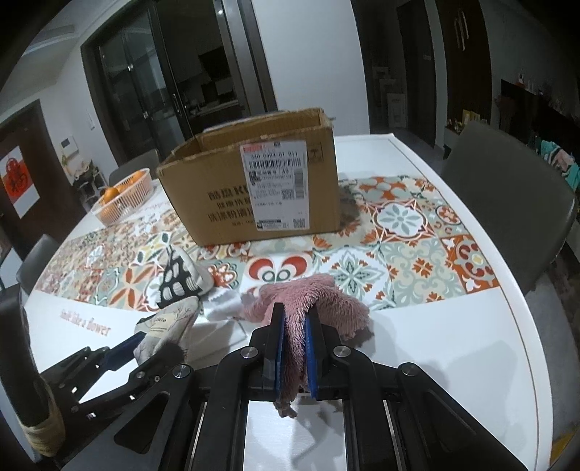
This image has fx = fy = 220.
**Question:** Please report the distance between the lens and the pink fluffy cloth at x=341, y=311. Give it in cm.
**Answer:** 13.9 cm

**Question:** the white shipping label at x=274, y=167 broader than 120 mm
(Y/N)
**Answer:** N

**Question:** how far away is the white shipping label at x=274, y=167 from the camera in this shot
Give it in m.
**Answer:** 0.244 m

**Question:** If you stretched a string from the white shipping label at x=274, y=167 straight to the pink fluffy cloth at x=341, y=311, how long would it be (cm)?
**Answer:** 17.8 cm

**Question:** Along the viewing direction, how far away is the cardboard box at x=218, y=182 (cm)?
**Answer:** 25.9 cm

